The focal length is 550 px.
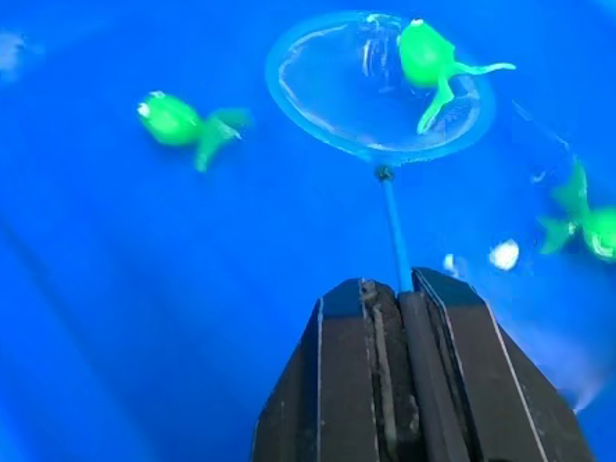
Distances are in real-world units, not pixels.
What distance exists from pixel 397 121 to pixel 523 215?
58 millimetres

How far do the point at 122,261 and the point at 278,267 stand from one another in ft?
0.176

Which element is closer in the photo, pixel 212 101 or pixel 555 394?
pixel 555 394

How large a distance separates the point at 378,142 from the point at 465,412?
0.132m

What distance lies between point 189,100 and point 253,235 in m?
0.063

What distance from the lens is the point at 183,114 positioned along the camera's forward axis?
203 millimetres

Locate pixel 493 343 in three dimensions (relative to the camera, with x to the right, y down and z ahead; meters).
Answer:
(0.023, 0.014, 0.066)

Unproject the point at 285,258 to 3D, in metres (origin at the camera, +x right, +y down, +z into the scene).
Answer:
(-0.008, 0.010, 0.191)

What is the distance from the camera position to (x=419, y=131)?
0.183 m

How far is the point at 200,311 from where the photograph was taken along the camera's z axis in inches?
7.28

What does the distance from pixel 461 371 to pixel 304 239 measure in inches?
5.23

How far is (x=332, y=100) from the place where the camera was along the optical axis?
18.8cm

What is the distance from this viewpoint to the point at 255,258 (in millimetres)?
192

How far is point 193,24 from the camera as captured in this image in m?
0.231

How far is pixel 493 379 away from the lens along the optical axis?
0.061m

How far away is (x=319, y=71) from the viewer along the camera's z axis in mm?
194

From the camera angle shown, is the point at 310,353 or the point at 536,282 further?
the point at 536,282

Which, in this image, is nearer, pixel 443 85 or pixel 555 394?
pixel 555 394

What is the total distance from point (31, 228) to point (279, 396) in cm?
16.6

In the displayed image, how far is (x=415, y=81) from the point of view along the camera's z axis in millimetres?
185

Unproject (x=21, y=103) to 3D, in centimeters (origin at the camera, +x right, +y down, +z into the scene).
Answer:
(-11.1, -5.0, 22.3)
